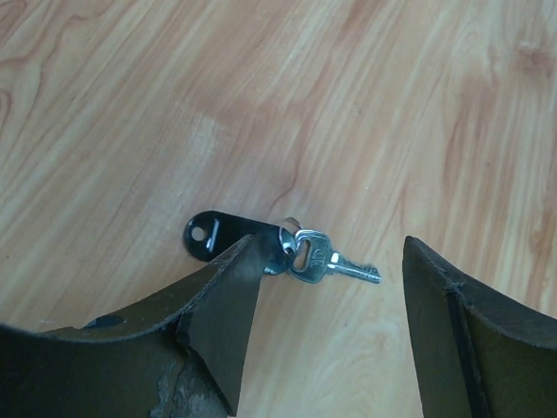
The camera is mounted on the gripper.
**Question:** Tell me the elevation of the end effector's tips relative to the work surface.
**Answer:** 4.7 cm

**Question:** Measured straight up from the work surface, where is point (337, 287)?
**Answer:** 0.0 cm

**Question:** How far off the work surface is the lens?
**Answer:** 17.9 cm

